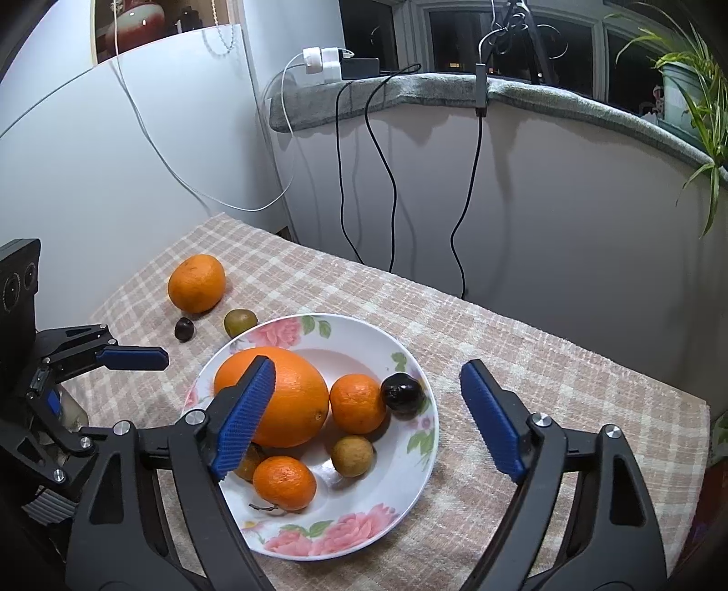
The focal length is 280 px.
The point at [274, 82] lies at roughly 0.459 m from the camera.
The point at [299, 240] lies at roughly 0.697 m from the camera.
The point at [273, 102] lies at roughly 0.438 m from the camera.
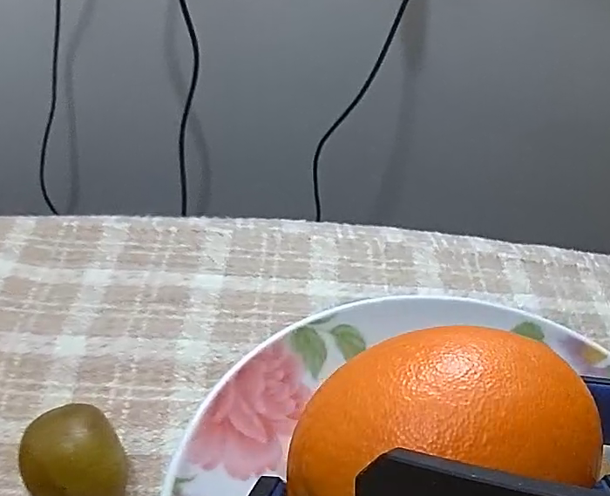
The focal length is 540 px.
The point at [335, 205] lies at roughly 0.470 m from the camera.
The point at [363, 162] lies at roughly 0.445 m from the camera.
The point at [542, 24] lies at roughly 0.362 m from the camera.
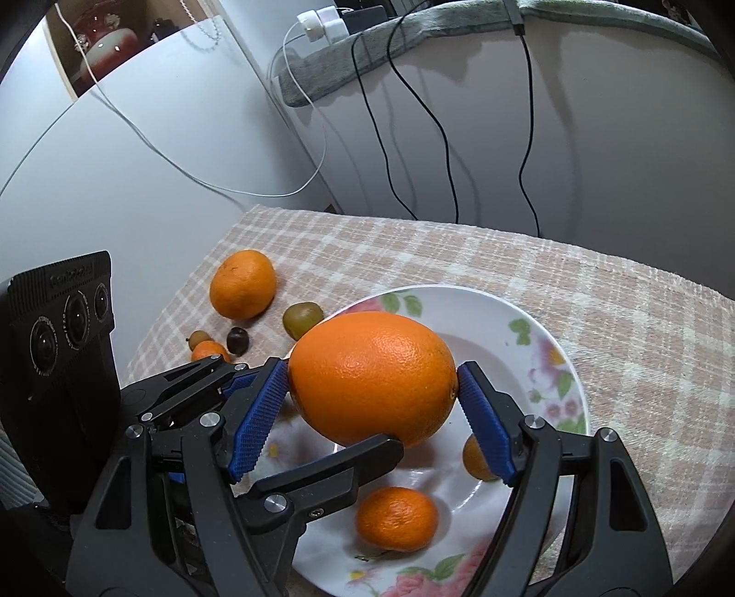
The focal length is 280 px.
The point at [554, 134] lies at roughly 0.246 m from the camera.
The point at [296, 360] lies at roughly 0.113 m from the camera.
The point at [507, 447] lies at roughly 0.064 m from the camera.
